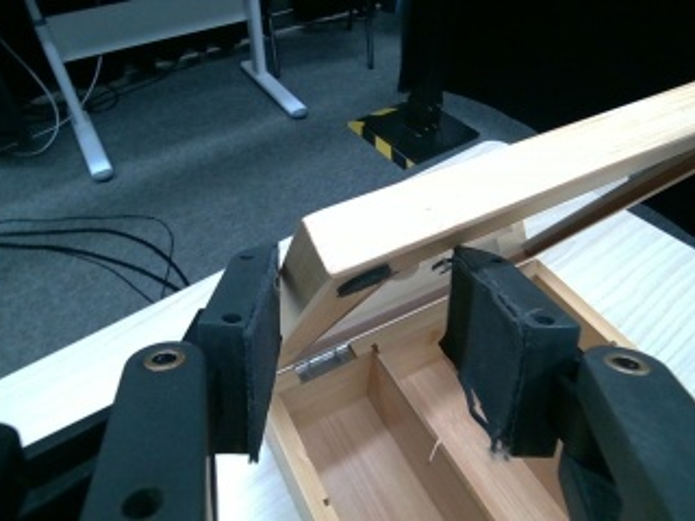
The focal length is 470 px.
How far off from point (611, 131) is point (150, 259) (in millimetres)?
1361

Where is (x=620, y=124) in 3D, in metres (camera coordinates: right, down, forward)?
(0.068, -0.034, 0.121)

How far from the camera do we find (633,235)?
495 millimetres

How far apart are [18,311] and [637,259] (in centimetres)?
135.2

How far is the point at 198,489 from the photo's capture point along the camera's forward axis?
1.86 inches

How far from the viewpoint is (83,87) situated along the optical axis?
1950 mm

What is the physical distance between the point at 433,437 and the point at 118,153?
1751 mm

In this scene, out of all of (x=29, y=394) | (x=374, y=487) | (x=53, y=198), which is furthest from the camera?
(x=53, y=198)

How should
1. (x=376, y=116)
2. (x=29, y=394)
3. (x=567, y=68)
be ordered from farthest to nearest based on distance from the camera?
(x=376, y=116) → (x=567, y=68) → (x=29, y=394)

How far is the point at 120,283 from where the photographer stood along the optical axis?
4.137 feet

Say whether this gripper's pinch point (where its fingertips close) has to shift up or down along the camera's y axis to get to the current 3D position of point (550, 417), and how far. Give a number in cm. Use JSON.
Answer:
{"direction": "down", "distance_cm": 1.8}

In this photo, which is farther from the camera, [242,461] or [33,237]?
[33,237]

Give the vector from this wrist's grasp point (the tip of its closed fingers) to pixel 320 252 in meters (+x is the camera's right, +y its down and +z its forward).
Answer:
(-0.009, -0.009, -0.027)

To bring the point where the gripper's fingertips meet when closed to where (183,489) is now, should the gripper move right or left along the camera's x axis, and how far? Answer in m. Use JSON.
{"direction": "left", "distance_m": 0.021}

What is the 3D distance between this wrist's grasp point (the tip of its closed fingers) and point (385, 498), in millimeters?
249

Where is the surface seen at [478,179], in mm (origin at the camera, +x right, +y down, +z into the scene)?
(27, -17, 99)

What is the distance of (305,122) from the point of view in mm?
1870

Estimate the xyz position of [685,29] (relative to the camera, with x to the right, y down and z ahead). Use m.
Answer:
(0.715, -0.491, 1.027)

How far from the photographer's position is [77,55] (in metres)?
1.69

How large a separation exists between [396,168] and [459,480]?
1.48 meters

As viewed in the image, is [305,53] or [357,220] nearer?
[357,220]

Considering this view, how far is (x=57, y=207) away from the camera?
58.04 inches

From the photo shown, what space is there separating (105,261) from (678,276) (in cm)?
132.3

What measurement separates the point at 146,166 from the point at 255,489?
5.117ft

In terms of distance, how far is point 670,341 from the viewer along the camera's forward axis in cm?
40.6

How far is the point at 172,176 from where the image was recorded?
1598 millimetres

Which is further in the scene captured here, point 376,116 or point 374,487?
point 376,116
